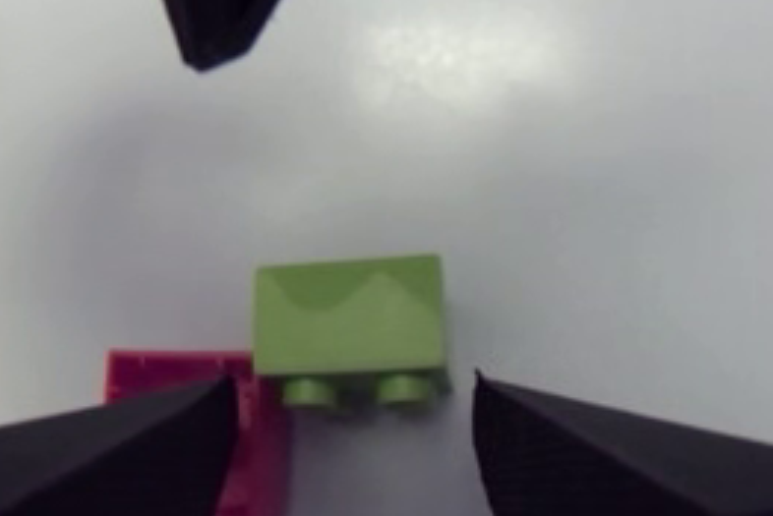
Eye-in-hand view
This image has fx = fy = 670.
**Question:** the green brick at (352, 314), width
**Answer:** 2.0 centimeters

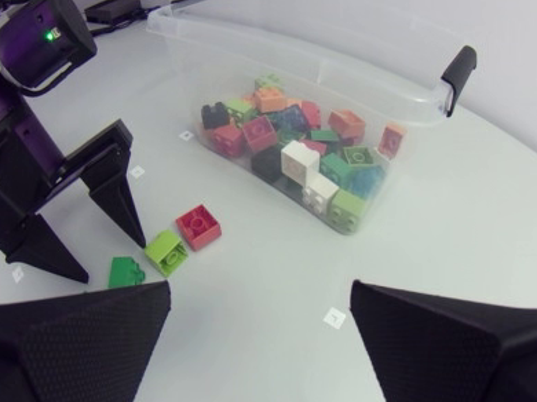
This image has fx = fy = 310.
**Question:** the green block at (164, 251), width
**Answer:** 3.3 centimeters

